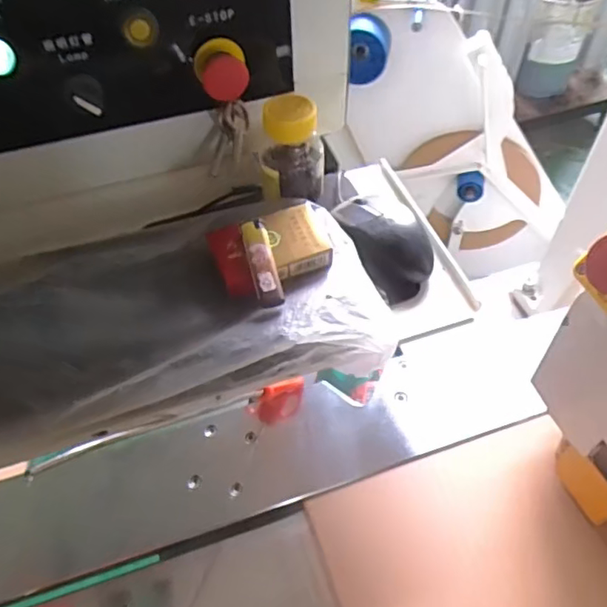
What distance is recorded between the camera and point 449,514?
517 mm

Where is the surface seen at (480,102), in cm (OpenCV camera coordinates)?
(41.8, -47.4, 134.6)

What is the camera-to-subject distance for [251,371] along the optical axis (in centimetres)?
43.5

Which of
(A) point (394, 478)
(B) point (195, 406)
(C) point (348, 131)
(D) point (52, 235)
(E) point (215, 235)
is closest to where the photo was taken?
(B) point (195, 406)

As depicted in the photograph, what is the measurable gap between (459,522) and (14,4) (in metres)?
0.564

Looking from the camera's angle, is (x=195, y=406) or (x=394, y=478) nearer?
(x=195, y=406)

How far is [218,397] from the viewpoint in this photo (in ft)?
1.437

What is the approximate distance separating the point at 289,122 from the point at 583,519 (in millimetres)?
435

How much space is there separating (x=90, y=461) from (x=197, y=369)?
214 mm

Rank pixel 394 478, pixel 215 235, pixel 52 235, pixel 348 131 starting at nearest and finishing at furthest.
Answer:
pixel 215 235
pixel 394 478
pixel 52 235
pixel 348 131

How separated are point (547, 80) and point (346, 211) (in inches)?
85.05

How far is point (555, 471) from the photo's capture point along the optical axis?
0.532 m

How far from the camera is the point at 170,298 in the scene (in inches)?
17.86

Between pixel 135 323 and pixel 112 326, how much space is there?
0.017m

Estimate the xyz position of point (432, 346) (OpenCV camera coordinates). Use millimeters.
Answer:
(255, 84, 1125)

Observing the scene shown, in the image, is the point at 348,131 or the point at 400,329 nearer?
the point at 400,329

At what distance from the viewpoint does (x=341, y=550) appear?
49.3 centimetres

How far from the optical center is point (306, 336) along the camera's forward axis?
420 millimetres

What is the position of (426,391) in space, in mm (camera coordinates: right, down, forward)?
(244, 175, 1129)

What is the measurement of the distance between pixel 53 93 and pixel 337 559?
46.9cm

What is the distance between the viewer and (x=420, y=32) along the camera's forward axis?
127.0 cm

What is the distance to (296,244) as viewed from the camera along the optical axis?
0.467 meters
